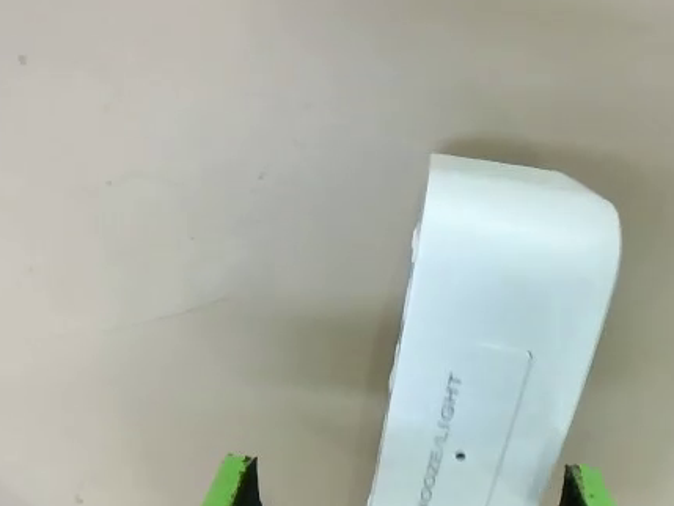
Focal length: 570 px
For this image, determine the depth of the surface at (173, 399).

9.0 inches

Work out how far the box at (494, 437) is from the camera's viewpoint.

5.3 inches

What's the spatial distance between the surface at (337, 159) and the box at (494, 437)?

4.1 inches

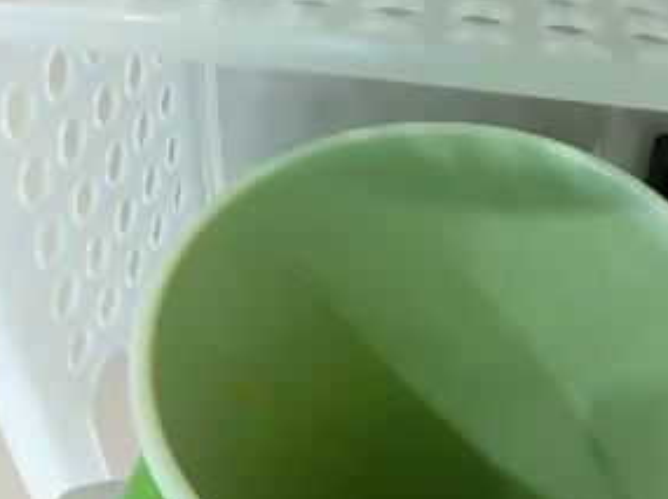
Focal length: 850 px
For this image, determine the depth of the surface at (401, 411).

6.0 inches

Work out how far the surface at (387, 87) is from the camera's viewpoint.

6.9 inches

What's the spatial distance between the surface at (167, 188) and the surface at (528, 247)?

3.2 inches

